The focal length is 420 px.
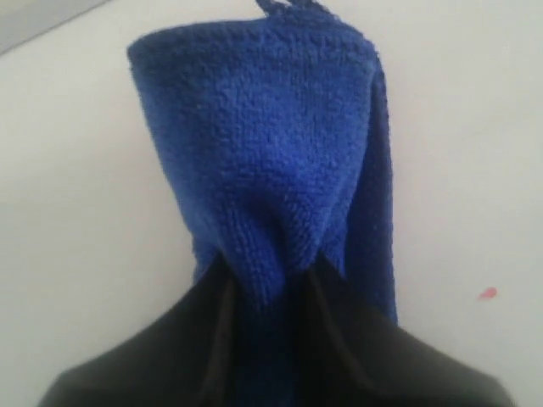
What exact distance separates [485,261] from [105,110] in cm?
14.9

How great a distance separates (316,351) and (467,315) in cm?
8.5

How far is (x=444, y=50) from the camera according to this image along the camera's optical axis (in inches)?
6.30

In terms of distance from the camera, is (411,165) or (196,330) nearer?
(196,330)

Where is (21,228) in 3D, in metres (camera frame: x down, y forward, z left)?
(0.016, 0.154, 0.090)

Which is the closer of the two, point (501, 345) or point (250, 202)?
point (250, 202)

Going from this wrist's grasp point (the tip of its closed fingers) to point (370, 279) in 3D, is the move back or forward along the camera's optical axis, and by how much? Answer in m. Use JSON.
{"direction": "forward", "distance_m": 0.024}

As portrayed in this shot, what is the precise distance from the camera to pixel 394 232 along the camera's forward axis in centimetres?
14.9

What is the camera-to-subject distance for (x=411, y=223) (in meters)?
0.149

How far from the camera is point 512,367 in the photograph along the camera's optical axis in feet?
0.449

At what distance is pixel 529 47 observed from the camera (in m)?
0.158

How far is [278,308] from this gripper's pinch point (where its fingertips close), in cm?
1.4

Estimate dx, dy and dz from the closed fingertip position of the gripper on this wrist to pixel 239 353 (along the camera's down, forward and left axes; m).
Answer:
(0.008, -0.019, 0.009)

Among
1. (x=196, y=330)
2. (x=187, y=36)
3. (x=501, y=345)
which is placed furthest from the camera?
(x=501, y=345)

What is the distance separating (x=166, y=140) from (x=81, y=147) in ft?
0.219

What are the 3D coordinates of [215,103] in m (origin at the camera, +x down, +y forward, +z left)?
(-0.020, 0.101, 0.013)

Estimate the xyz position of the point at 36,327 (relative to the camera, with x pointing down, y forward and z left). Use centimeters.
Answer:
(5.0, 14.6, 8.1)

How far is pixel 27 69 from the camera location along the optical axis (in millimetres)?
165

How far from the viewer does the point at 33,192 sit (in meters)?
0.156

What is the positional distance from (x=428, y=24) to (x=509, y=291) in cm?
10.1

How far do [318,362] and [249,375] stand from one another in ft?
0.134

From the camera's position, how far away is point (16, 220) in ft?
0.506

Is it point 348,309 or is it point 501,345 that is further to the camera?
point 501,345

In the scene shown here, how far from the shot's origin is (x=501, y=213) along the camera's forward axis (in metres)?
0.149

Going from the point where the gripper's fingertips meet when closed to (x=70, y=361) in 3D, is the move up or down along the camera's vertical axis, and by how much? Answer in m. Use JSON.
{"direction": "down", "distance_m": 0.029}

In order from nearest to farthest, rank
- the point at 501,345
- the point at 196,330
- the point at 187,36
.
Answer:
1. the point at 196,330
2. the point at 187,36
3. the point at 501,345
